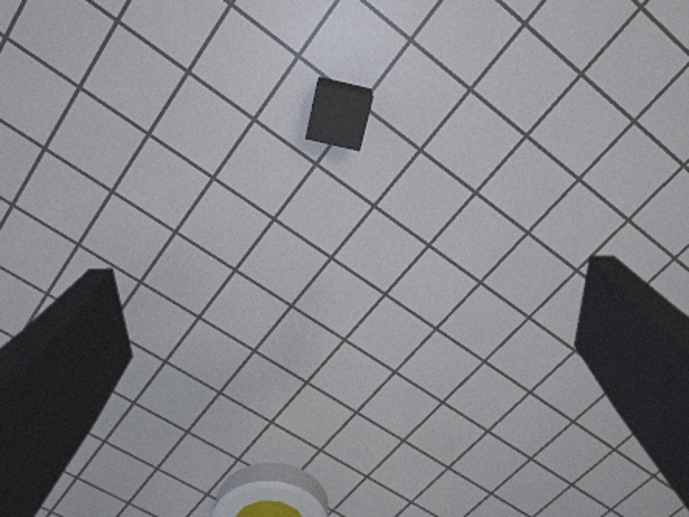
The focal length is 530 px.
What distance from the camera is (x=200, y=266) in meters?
0.352

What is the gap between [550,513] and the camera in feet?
1.484

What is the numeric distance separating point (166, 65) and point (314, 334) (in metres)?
0.198

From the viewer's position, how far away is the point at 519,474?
43.4cm

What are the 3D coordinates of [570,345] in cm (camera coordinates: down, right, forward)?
(6.1, 16.0, 38.1)

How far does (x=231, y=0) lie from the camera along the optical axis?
281 millimetres

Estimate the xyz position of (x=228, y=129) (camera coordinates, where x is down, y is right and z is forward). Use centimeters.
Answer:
(-7.7, -6.9, 31.2)

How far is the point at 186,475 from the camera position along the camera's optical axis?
1.419ft

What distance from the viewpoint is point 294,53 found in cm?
29.3

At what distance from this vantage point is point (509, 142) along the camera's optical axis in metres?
0.316

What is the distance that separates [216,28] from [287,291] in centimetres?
17.0

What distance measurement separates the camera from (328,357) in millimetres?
384

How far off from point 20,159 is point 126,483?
0.265 m

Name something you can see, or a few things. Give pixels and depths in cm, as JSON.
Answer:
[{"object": "cube", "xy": [339, 114], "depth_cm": 27.8}]
